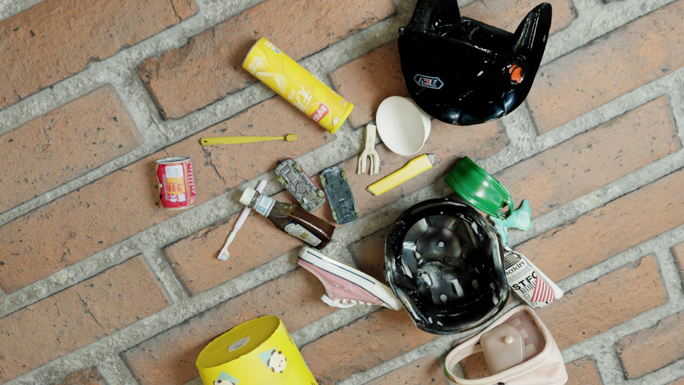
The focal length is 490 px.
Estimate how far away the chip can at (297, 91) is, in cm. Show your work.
Edge pixels: (249, 49), (344, 120)
Physical size across the line of sight ~ 22.2 cm
Apparent size = sqrt((344 - 249)**2 + (120 - 49)**2) = 119 px
Distance = focal length * physical size / apparent size = 490 * 22.2 / 119 = 91.4 cm
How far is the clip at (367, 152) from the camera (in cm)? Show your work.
Edge pixels: (374, 124), (369, 175)
Physical size across the line of sight ~ 10.0 cm
Apparent size = sqrt((374 - 369)**2 + (175 - 124)**2) = 51 px
Distance = focal length * physical size / apparent size = 490 * 10.0 / 51 = 96.1 cm
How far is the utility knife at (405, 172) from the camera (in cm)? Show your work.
Edge pixels: (369, 191), (435, 155)
Physical size across the line of sight ~ 15.4 cm
Apparent size = sqrt((435 - 369)**2 + (191 - 155)**2) = 75 px
Distance = focal length * physical size / apparent size = 490 * 15.4 / 75 = 100.6 cm
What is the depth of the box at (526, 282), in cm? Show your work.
Edge pixels: (503, 252), (553, 301)
Physical size across the line of sight ~ 14.8 cm
Apparent size = sqrt((553 - 503)**2 + (301 - 252)**2) = 70 px
Distance = focal length * physical size / apparent size = 490 * 14.8 / 70 = 103.6 cm
